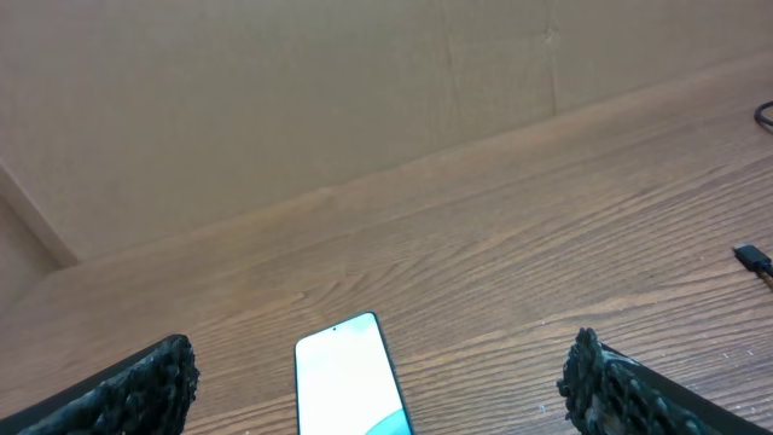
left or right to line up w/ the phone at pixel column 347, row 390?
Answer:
left
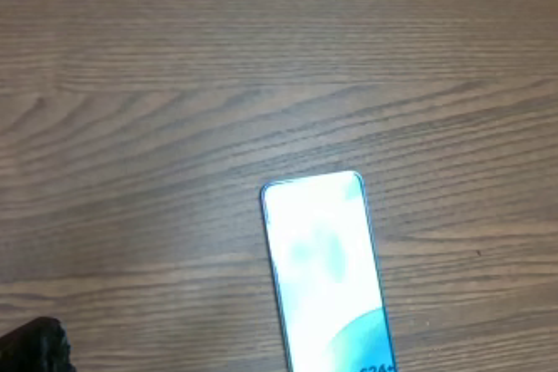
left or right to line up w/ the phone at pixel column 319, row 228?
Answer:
left
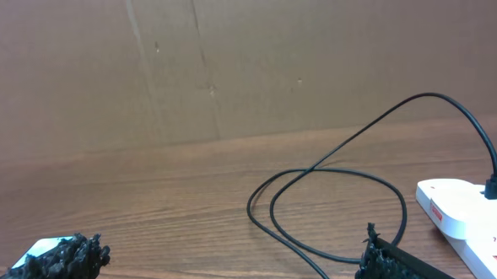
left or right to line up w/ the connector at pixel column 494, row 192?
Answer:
right
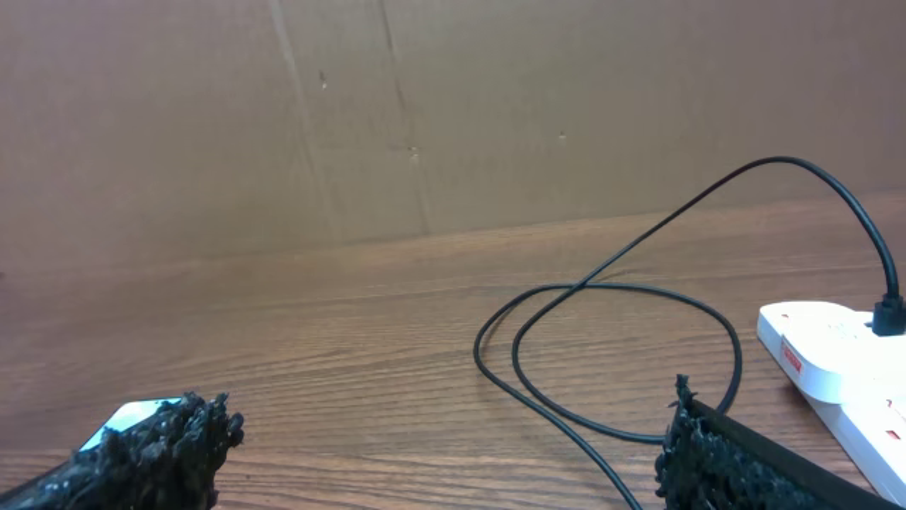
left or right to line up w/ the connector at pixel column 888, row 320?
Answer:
right
